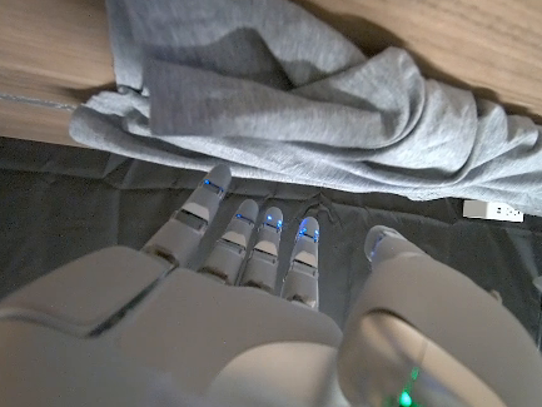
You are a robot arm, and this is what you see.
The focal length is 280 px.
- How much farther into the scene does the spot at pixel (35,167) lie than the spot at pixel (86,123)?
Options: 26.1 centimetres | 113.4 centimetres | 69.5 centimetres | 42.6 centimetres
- 26.1 centimetres
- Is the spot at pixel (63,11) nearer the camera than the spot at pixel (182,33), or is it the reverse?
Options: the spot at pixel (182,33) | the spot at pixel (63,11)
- the spot at pixel (182,33)
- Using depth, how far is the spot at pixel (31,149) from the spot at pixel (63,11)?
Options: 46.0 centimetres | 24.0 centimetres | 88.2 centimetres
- 46.0 centimetres
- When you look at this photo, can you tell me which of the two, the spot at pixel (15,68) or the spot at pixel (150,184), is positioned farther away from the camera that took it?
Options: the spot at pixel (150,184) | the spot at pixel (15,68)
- the spot at pixel (150,184)
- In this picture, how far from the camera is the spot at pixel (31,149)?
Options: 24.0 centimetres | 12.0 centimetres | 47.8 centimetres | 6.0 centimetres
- 47.8 centimetres
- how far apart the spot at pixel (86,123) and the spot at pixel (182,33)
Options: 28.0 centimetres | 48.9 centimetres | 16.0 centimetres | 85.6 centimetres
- 16.0 centimetres
